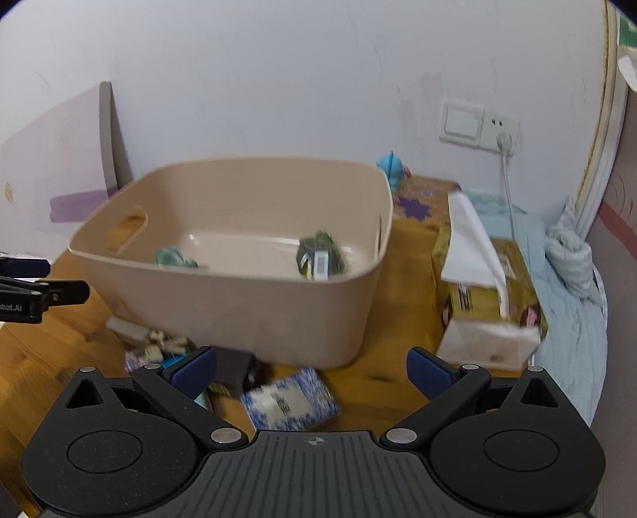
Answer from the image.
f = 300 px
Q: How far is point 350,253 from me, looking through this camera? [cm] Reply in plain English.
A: 35.5 cm.
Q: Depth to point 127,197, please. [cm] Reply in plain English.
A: 29.8 cm, roughly.
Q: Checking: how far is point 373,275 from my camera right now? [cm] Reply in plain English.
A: 17.9 cm, roughly.
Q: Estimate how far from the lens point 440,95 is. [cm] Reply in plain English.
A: The camera is 45.9 cm from point 440,95.
